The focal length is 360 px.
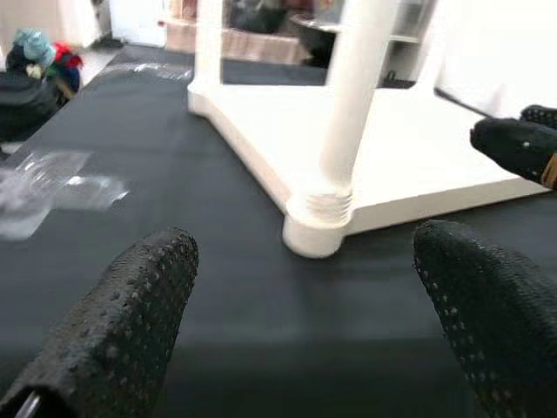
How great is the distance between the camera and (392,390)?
0.651 feet

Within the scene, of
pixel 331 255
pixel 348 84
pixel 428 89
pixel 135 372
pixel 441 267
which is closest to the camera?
pixel 135 372

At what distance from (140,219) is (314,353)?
0.537ft

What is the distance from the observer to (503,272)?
2.71 inches

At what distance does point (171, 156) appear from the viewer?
36.4 centimetres

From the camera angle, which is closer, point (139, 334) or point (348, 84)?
point (139, 334)

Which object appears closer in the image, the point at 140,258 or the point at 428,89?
the point at 140,258

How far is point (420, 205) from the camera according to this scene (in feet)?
1.04

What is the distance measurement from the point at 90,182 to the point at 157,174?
0.06 m

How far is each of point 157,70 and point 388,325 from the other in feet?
1.86

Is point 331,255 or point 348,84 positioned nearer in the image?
point 348,84

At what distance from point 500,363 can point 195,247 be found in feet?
0.25

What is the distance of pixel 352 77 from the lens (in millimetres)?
209

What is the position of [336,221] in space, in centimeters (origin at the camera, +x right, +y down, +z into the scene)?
(4.0, 1.0, 25.9)

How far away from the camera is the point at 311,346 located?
202mm

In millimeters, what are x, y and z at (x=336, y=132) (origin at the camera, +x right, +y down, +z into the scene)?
(36, -49, 230)

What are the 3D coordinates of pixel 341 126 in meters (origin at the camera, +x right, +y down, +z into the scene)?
(0.038, -0.052, 0.227)

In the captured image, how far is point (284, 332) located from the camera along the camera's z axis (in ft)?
0.68

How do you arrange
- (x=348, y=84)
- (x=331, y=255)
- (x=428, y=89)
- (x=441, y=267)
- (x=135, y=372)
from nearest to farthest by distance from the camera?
(x=135, y=372) → (x=441, y=267) → (x=348, y=84) → (x=331, y=255) → (x=428, y=89)

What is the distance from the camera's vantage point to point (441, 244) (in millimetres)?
88

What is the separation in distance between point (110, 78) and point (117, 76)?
0.02 metres

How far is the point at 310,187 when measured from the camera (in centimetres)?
25.3

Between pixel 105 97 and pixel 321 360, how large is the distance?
0.44m
